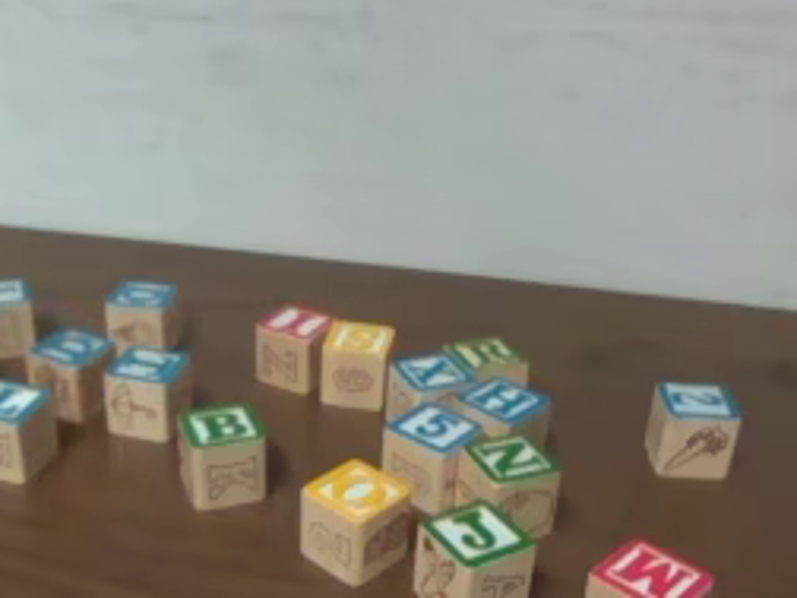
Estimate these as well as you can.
Question: Let's figure out how wide the pale numbered cube at (694,419) is. Use cm.
Answer: 3.6 centimeters

Question: Before the grasp: does the yellow-faced cube at (355,517) fit within a 2 centimeters grip aperture? Answer yes or no.
Answer: no

Question: Work out how far the pale numbered cube at (694,419) is from the camera's viewpoint. Use cm.
Answer: Its depth is about 42.5 centimeters.

